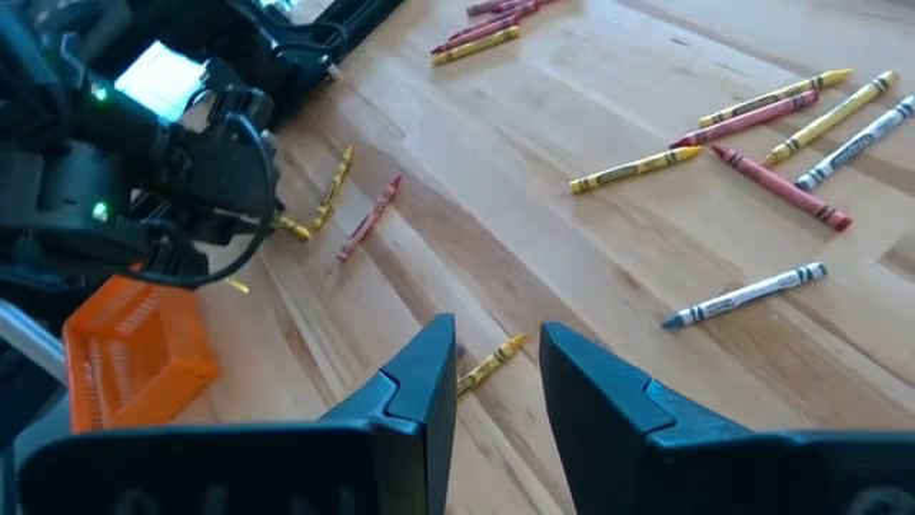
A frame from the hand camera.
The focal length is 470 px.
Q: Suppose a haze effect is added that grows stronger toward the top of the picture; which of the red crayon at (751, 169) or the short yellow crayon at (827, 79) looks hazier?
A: The short yellow crayon.
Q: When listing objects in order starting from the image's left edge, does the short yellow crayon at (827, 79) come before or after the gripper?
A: After.
